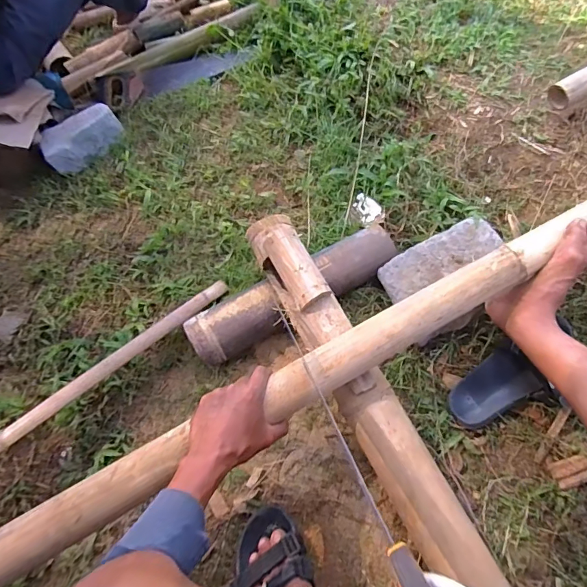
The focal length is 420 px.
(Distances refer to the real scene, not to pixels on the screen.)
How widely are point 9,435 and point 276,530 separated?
0.466 m

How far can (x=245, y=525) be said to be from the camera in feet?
2.518

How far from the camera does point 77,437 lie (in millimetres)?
890

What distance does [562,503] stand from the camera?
66.8 centimetres

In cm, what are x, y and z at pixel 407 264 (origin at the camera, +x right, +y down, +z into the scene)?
(23.7, -6.3, 82.7)

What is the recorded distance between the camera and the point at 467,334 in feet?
2.614

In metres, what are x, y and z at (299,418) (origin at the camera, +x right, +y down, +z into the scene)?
(0.020, 0.225, 0.817)

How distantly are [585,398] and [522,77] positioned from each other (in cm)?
84.9

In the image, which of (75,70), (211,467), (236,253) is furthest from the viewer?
(75,70)

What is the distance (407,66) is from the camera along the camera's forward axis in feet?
3.392

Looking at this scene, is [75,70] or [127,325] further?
[75,70]

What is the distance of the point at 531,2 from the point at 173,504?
1487mm

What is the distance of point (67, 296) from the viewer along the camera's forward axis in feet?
3.397

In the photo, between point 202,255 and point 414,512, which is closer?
point 414,512

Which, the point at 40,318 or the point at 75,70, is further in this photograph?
the point at 75,70

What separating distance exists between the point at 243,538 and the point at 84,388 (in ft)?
1.281

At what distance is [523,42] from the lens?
1000 millimetres

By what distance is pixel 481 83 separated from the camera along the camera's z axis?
38.76 inches

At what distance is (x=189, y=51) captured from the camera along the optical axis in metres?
1.330

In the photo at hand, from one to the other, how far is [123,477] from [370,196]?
72.2 cm

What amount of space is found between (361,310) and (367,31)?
2.737ft

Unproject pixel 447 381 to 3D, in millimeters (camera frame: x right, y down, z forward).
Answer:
(304, 167, 802)

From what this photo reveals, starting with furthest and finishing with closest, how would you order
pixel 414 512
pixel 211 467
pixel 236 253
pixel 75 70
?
pixel 75 70 > pixel 236 253 > pixel 414 512 > pixel 211 467
